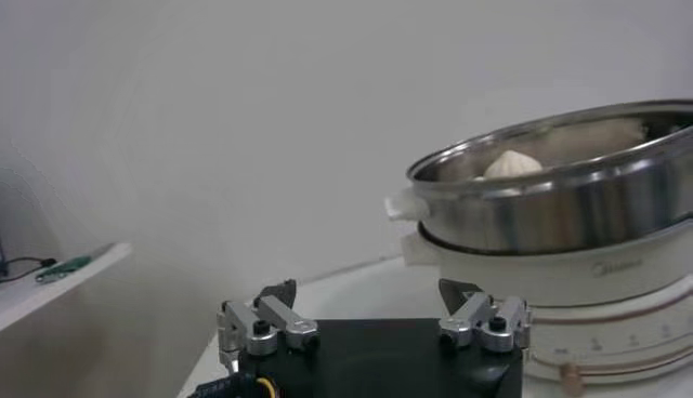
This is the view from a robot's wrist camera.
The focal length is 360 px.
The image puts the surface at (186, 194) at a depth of 0.718 metres.
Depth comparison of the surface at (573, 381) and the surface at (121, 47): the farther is the surface at (121, 47).
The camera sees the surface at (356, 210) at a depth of 0.737 metres.
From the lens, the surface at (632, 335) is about 0.300 metres away.
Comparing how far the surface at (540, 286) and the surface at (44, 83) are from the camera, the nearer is the surface at (540, 286).
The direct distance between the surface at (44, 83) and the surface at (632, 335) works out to 0.948 metres.
